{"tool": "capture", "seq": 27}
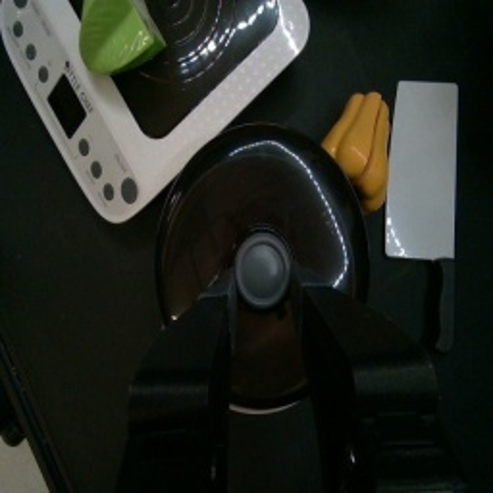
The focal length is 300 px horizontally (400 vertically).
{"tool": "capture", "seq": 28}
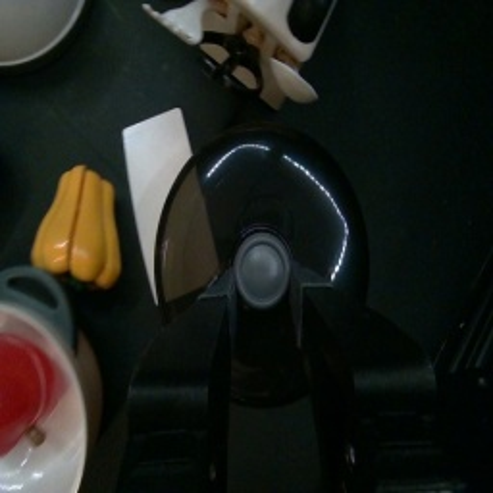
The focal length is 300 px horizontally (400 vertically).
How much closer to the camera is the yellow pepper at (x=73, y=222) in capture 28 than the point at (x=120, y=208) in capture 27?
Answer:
0.04 metres
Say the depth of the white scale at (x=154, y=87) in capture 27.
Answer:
0.22 metres
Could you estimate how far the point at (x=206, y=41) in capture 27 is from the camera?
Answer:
0.21 metres
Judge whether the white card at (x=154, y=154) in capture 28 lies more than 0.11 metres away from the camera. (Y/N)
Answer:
Y
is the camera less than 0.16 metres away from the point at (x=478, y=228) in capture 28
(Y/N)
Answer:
N
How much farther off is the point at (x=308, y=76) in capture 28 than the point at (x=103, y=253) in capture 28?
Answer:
0.06 metres
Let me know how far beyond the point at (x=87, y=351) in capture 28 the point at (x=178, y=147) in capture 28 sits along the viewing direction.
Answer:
0.03 metres
